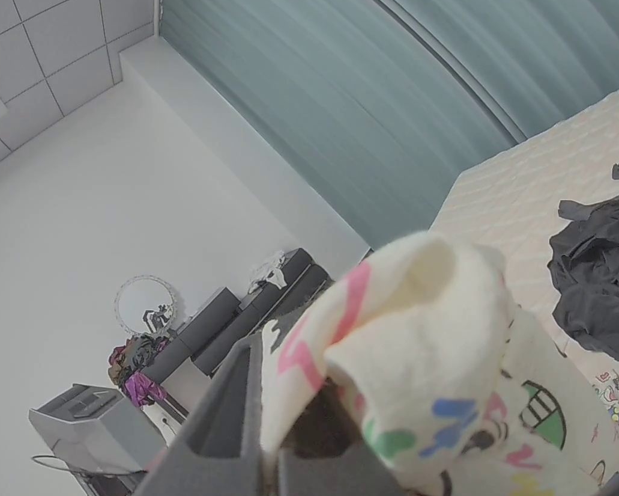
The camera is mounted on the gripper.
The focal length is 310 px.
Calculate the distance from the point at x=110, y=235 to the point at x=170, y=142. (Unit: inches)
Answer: 39 in.
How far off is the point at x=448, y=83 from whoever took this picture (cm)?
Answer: 127 cm.
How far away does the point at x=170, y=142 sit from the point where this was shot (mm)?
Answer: 2491 mm.
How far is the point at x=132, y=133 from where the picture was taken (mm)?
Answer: 2370 mm.
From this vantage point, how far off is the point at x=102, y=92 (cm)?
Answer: 230 cm.
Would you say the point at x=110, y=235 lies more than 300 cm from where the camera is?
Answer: No.
